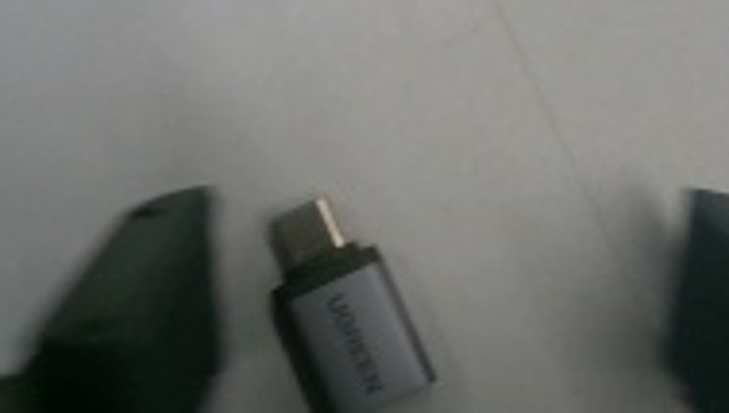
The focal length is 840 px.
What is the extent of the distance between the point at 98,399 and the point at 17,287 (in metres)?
0.05

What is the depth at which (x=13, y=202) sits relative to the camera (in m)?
0.11

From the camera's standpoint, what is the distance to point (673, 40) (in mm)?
112

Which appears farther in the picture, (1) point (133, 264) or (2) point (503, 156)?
(2) point (503, 156)

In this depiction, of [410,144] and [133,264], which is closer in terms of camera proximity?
[133,264]

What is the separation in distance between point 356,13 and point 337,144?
0.060ft

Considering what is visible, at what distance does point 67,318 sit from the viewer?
6.8 cm

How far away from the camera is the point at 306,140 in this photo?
11.1 cm

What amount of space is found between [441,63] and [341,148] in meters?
0.02

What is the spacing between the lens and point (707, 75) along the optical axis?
11.1cm

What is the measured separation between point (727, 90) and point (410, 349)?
5.5 centimetres

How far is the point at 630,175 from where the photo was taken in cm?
11.0

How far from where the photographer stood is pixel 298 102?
112 mm

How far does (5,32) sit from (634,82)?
85mm

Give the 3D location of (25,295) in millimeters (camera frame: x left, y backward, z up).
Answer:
(44, -109, -12)

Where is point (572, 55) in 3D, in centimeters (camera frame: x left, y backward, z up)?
(-2.8, -11.2, 2.0)

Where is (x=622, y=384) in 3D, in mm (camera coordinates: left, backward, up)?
(-33, -107, -23)

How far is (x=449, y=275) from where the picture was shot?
4.28 inches

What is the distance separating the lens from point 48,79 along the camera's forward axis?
11.3 cm

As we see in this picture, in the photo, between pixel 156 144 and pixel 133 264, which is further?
pixel 156 144
